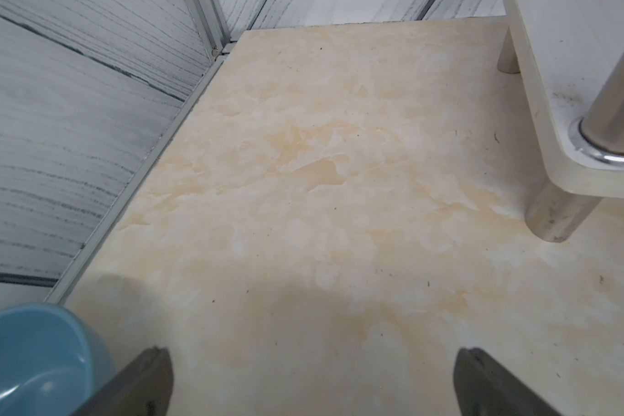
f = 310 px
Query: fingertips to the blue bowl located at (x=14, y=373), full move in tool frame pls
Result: left by 160 mm, down by 75 mm, forward by 44 mm
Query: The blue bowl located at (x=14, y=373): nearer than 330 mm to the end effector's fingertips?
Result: yes
